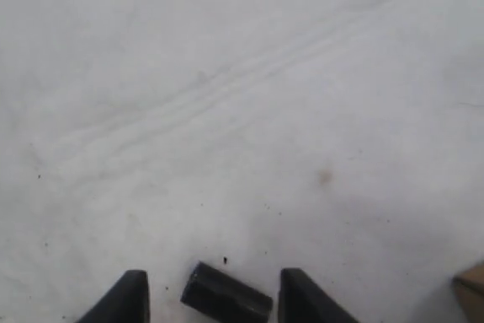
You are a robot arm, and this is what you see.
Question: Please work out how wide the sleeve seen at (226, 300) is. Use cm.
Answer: Close to 1.8 centimetres.

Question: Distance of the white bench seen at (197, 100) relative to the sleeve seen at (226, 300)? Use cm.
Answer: Around 8.4 centimetres, point to point.

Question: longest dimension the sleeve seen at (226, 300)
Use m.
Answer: Best guess, 0.036 metres.

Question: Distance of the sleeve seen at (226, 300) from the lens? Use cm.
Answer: About 16.5 centimetres from the camera.

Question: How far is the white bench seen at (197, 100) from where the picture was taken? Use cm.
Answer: 17.6 centimetres or so.

